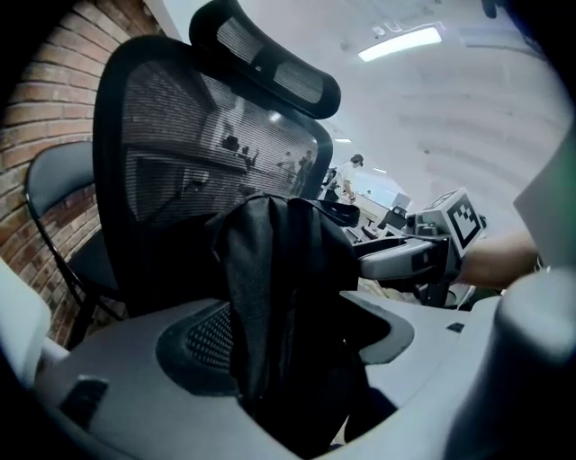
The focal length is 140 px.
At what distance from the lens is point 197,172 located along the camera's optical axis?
0.189m

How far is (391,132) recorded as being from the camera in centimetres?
240.5

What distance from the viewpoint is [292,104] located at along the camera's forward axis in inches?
9.46

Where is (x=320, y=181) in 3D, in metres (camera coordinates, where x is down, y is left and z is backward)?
(-0.142, -0.099, -0.395)

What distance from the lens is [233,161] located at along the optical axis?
0.737ft

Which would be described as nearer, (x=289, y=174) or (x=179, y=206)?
(x=179, y=206)

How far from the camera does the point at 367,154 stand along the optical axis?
3.108 meters

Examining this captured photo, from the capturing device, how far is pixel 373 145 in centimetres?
277.2

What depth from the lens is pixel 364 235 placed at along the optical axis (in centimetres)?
238.3

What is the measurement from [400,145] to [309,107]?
4130 mm

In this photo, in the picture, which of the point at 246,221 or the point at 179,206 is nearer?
the point at 246,221

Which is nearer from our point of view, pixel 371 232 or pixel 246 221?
pixel 246 221

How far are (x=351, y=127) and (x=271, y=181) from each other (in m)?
3.375

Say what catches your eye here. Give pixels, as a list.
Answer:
- bag (279,269)

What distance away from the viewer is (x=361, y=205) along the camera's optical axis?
284.6cm

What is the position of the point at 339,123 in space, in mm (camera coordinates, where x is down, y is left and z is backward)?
(-2252, -1101, -2375)

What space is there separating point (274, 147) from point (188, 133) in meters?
0.175

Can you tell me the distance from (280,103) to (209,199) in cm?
25.0
